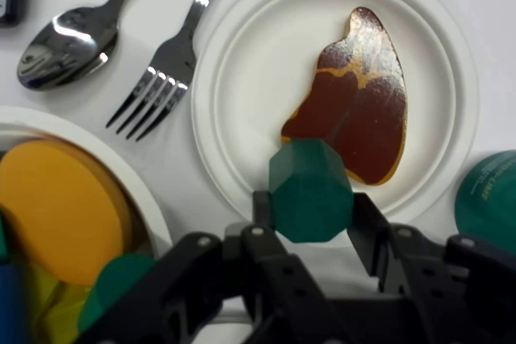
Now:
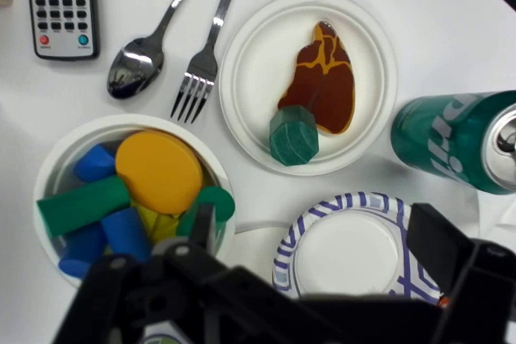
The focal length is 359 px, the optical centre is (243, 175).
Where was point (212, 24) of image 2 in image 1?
[194, 1]
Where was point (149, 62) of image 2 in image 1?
[91, 44]
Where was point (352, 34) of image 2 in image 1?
[409, 31]
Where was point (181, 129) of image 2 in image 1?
[104, 147]
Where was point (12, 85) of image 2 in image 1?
out of view
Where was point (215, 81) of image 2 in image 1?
[190, 84]
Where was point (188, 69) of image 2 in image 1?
[151, 62]
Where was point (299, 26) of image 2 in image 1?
[325, 12]
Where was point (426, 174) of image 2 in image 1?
hidden
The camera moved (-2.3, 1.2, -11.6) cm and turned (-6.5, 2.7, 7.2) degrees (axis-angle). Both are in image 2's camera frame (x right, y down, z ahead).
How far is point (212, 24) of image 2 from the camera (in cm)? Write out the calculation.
Match in image 1: (194, 1)
Lens distortion: small
Corrected for the turn = (194, 1) rotated by (6.5, -2.7, -7.2) degrees = (147, -45)
Shift in y = -45 - 24 = -69 px
Pixels from centre = -45 - 175 = -220 px
Depth = (focal length · move down - pixels from centre · move ahead) / shift = (359 · 1.2 - (-220) · (-11.6)) / (-69) = (430.8 - 2552) / (-69) = -2121.2 / (-69) = 30.7 cm
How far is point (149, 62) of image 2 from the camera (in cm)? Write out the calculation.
Match in image 1: (91, 44)
Lens distortion: small
Corrected for the turn = (91, 44) rotated by (6.5, -2.7, -7.2) degrees = (44, 15)
Shift in x = 44 - 149 = -105 px
Pixels from centre = 44 - 243 = -199 px
Depth = (focal length · move right - pixels from centre · move ahead) / shift = (359 · (-2.3) - (-199) · (-11.6)) / (-105) = (-825.7 - 2308.4) / (-105) = -3134.1 / (-105) = 29.8 cm
